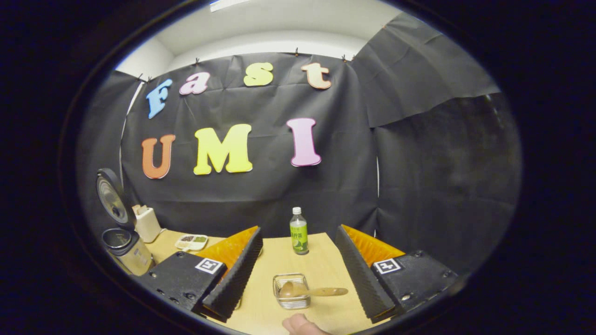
Tell me the distance from the viewpoint to the spot at pixel 300,146.
0.799 meters.
How far is the spot at pixel 291,105 from the spot at pixel 199,147?
0.605 meters.
How far off is the spot at pixel 300,146 from the spot at pixel 267,153?
0.179 meters.
Of the spot at pixel 336,266 and the spot at pixel 359,188, which is a longer way from the camera?
The spot at pixel 359,188.
Checking: how far is the spot at pixel 199,147 from my camera right now?
0.716 meters.
From the camera's point of view, is the spot at pixel 370,94 more than 0.43 meters away?
Yes.
The spot at pixel 291,105 is how far from the camera?
0.811 meters.
